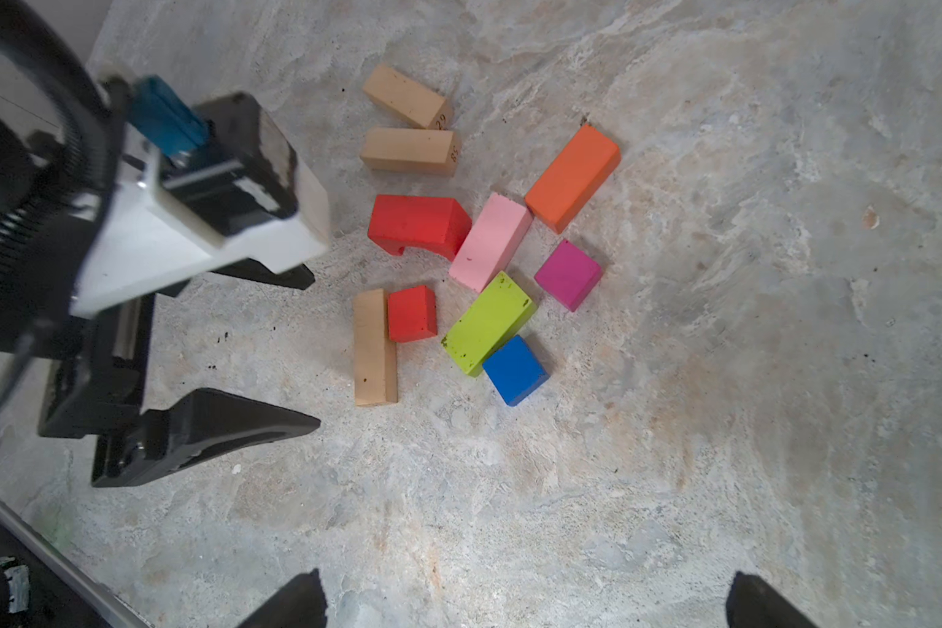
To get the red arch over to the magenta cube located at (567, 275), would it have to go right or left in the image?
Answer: Right
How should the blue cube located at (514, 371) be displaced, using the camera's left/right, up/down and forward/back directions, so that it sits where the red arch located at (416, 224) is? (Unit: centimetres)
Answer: Left: 6.5 cm / up: 9.0 cm / forward: 1.9 cm
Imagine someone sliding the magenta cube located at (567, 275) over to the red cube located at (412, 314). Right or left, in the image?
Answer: Left
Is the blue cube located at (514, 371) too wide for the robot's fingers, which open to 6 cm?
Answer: No
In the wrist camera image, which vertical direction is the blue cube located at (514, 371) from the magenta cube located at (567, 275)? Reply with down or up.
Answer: Down
